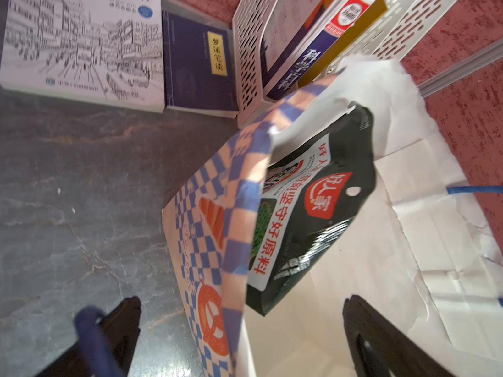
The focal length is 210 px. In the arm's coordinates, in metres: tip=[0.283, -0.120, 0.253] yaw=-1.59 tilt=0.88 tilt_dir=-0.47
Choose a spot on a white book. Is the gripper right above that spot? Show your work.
White book: pixel (84, 49)
Where the gripper would land: (193, 285)
Offset right in the picture ≈ -0.140 m
Offset up in the picture ≈ 0.289 m
Picture right, in the arm's axes = (cos(yaw), sin(yaw)) = (cos(-1.59), sin(-1.59)) = (-0.019, -1.000)
Picture up, in the arm's axes = (-sin(yaw), cos(yaw)) = (1.000, -0.019)
Move = offset right × picture right + offset up × picture up = -0.140 × (-0.019, -1.000) + 0.289 × (1.000, -0.019) = (0.292, 0.135) m
New position = tip + move = (0.283, -0.120) + (0.292, 0.135) = (0.575, 0.015) m
Distance to move = √(0.292² + 0.135²) = 0.322 m
Lined up (within 0.02 m)? 0.322 ≥ 0.02, so no
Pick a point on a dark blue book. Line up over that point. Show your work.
Dark blue book: pixel (199, 69)
Where the gripper would land: (193, 285)
Offset right in the picture ≈ 0.029 m
Offset up in the picture ≈ 0.332 m
Picture right, in the arm's axes = (cos(yaw), sin(yaw)) = (cos(-1.59), sin(-1.59)) = (-0.019, -1.000)
Picture up, in the arm's axes = (-sin(yaw), cos(yaw)) = (1.000, -0.019)
Move = offset right × picture right + offset up × picture up = 0.029 × (-0.019, -1.000) + 0.332 × (1.000, -0.019) = (0.331, -0.035) m
New position = tip + move = (0.283, -0.120) + (0.331, -0.035) = (0.614, -0.155) m
Distance to move = √(0.331² + (-0.035)²) = 0.333 m
Lined up before the move (within 0.02 m)? 0.333 ≥ 0.02, so no
